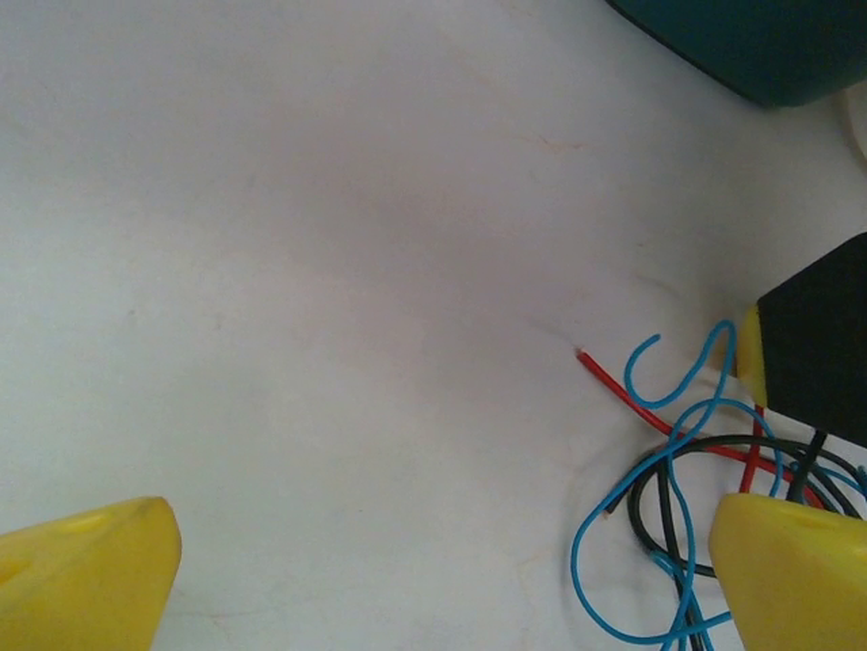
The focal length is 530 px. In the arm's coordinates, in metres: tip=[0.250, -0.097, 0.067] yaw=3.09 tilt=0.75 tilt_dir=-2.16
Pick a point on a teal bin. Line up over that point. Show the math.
Teal bin: at (783, 53)
Going straight down, the gripper lands at: (358, 490)
Offset right in the image ≈ 0.152 m
Offset up in the image ≈ 0.151 m
Image right, in the arm's axes = (cos(yaw), sin(yaw)) = (cos(3.09), sin(3.09)) = (-0.999, 0.052)
Image up, in the arm's axes = (-sin(yaw), cos(yaw)) = (-0.052, -0.999)
Move = offset right × image right + offset up × image up = 0.152 × (-0.999, 0.052) + 0.151 × (-0.052, -0.999) = (-0.160, -0.143) m
New position = tip + move = (0.250, -0.097) + (-0.160, -0.143) = (0.090, -0.240) m
Length of the move = √((-0.160)² + (-0.143)²) = 0.215 m
Lined up before the move (within 0.02 m)? 0.215 ≥ 0.02, so no
